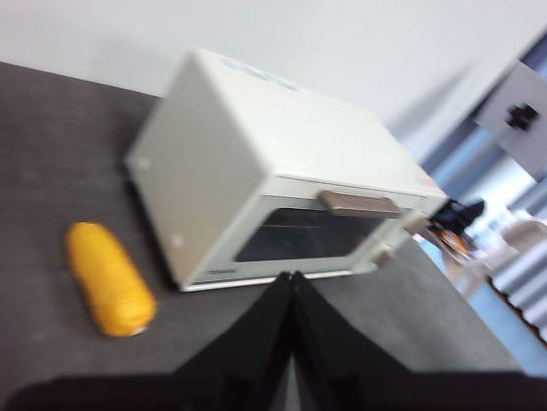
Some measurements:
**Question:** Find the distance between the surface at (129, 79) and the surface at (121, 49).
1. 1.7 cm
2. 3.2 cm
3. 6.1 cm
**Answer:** 3

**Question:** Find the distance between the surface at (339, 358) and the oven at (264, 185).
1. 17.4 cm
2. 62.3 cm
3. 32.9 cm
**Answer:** 3

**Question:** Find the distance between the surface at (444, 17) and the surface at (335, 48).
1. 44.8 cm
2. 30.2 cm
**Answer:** 2

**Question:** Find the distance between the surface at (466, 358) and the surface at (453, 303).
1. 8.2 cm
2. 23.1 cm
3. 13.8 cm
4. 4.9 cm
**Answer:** 3

